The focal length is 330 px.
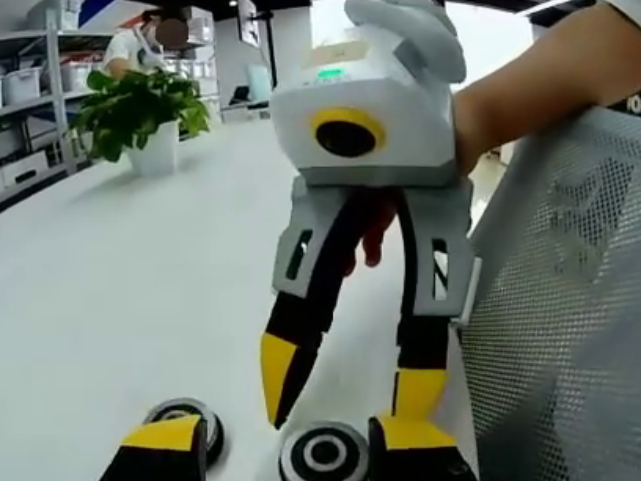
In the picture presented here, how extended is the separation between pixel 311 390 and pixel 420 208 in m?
0.12

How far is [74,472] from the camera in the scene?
11.5 centimetres

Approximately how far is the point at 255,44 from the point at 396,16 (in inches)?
87.06

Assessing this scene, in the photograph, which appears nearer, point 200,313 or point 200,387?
point 200,387

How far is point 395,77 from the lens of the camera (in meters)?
0.10

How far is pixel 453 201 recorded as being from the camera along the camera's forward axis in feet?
0.47

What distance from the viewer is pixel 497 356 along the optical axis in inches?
7.68

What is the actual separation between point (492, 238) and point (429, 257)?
15.0 cm

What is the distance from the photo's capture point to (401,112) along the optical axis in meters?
0.11

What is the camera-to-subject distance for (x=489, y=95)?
210mm

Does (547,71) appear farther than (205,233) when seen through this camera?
No

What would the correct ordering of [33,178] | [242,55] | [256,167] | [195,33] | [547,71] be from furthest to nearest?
[242,55]
[195,33]
[33,178]
[256,167]
[547,71]

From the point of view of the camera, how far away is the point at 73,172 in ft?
6.38

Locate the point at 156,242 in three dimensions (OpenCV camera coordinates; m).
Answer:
(-0.208, 0.000, 0.386)

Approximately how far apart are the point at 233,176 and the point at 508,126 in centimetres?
54.3

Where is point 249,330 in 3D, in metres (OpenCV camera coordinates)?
(-0.053, 0.067, 0.236)

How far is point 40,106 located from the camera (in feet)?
5.47

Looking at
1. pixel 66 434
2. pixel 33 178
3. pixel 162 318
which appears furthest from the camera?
pixel 33 178

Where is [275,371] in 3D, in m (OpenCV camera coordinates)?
(-0.022, 0.065, 0.155)

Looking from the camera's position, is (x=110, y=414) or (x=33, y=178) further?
(x=33, y=178)

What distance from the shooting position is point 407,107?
0.11 m

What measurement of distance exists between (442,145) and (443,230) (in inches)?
1.54

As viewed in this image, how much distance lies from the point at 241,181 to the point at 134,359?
1.485 ft
